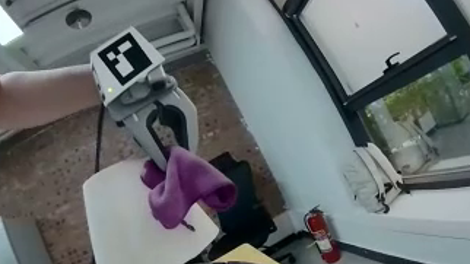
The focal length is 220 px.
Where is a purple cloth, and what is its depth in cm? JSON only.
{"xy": [189, 183], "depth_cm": 27.1}
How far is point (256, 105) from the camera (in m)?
2.083
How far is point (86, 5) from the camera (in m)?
1.559
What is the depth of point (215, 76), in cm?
254.6
